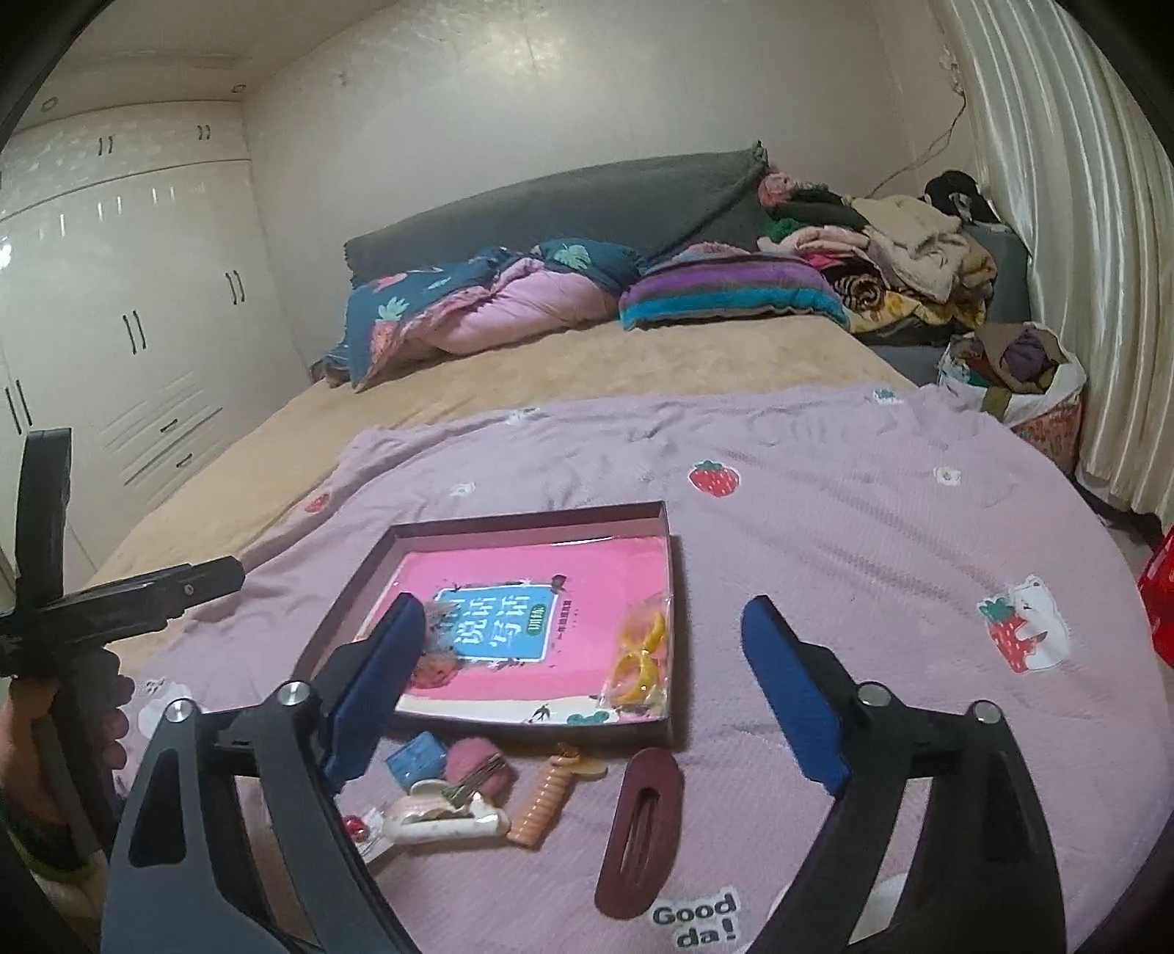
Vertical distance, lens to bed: 27 cm.
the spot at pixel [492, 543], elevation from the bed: 0 cm.
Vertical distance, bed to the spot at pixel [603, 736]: 2 cm.
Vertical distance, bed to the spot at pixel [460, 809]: 2 cm.
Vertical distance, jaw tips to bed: 18 cm.
